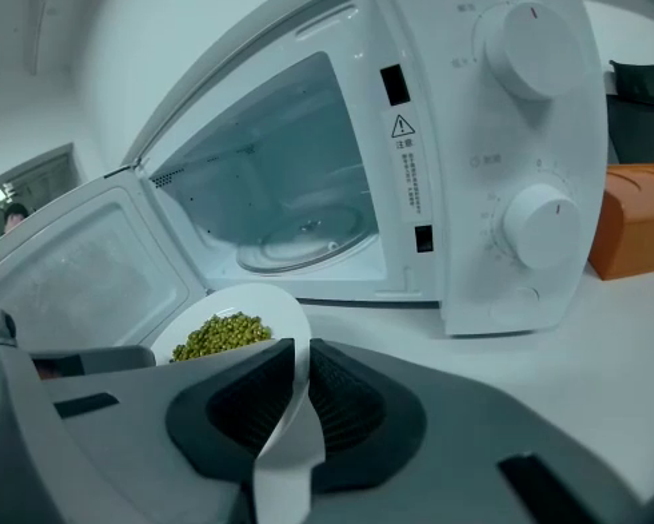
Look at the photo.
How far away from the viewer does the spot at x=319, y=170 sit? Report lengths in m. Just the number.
0.399
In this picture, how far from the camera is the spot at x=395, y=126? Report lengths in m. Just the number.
0.103
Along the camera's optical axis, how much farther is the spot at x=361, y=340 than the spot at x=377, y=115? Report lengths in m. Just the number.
0.087
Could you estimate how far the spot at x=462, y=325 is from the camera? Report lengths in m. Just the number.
0.141
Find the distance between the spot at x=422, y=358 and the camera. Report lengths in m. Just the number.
0.157
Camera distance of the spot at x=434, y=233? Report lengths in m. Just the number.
0.136
